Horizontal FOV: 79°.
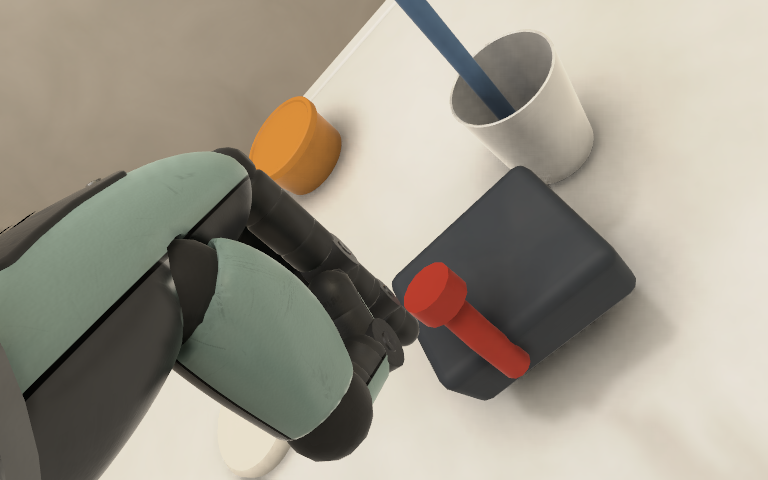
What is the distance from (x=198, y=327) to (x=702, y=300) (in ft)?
0.86

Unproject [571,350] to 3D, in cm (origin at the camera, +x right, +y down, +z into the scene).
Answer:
(11.2, 6.6, 27.7)

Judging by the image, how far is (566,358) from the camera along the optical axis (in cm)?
27.7

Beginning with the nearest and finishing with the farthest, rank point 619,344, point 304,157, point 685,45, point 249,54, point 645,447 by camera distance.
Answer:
point 645,447 < point 619,344 < point 685,45 < point 304,157 < point 249,54

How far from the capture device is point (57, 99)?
187.8 centimetres

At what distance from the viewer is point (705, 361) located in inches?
9.21

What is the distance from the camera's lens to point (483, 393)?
255 mm

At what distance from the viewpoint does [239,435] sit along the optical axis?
0.42 m

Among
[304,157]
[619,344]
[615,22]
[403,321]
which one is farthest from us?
[304,157]

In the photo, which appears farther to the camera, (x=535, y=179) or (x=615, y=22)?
(x=615, y=22)

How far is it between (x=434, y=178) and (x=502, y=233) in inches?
6.58

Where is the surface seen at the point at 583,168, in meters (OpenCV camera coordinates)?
(0.137, -0.049, 0.320)

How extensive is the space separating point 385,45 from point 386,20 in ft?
0.15

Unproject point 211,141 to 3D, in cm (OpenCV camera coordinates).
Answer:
(-82.4, -47.1, 222.0)

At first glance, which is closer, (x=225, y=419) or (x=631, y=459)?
(x=631, y=459)

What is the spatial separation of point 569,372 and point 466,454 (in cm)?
8.3

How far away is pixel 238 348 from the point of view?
0.07 meters

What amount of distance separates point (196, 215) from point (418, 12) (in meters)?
0.20

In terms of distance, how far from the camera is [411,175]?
0.43 metres

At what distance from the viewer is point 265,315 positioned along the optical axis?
0.252 ft

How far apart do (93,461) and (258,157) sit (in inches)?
19.54

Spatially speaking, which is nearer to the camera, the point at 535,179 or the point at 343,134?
the point at 535,179

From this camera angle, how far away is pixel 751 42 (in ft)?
0.92
